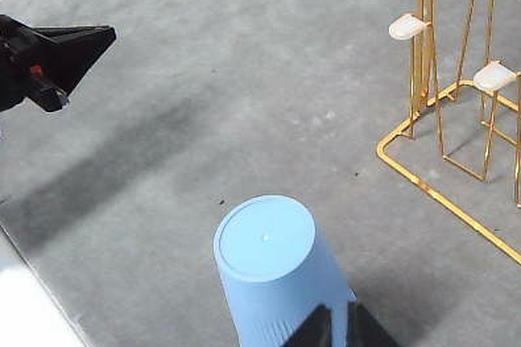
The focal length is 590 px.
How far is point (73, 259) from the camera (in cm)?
50.7
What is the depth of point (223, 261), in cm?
32.0
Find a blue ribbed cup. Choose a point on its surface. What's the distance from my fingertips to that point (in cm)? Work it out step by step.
Where the fingertips would meet: at (341, 324), depth ≈ 12.3 cm
Blue ribbed cup: at (277, 265), depth ≈ 31.5 cm
Forward = object depth − fingertip depth = 31.5 − 12.3 = 19.2 cm
Right of the fingertips ≈ -3.2 cm
Down from the fingertips ≈ 1.5 cm
Total distance = √(forward² + right² + down²) = √(19.2² + (-3.2)² + 1.5²) = 19.5 cm
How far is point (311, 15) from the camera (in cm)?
68.2
